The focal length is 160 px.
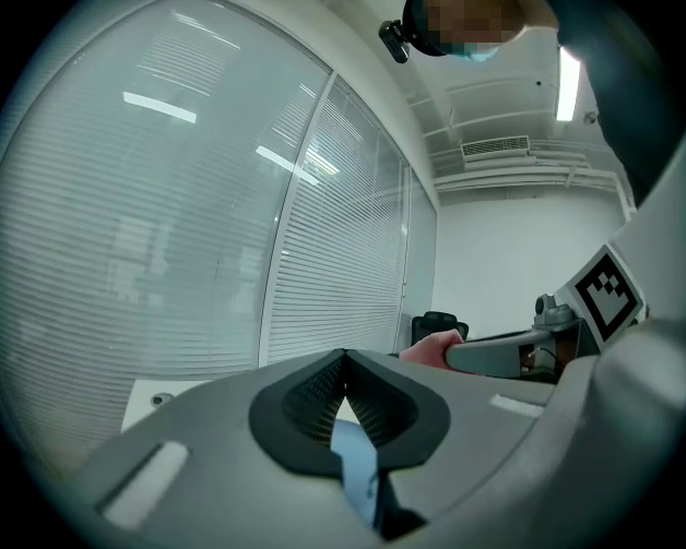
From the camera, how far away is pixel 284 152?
0.524m

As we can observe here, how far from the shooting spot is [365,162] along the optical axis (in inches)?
35.80

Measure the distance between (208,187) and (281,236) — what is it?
27.9 centimetres

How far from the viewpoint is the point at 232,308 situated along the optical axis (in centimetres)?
44.6

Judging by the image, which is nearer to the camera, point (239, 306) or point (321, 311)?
point (239, 306)

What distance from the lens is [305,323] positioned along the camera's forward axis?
0.644 m

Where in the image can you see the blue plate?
[352,460]

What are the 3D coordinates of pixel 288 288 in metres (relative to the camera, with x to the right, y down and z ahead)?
(-0.199, 0.053, 0.589)

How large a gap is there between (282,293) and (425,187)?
1978mm

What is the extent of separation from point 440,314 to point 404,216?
93.2 centimetres

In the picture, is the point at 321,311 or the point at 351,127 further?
the point at 351,127

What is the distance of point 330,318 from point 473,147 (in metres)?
2.647

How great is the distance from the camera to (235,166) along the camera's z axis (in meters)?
0.410

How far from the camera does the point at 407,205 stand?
4.522 feet

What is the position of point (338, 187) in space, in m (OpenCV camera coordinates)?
(-0.025, -0.431, 0.753)

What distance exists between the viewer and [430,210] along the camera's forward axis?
1987 mm

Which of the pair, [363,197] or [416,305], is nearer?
[363,197]

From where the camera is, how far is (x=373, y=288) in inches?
39.30
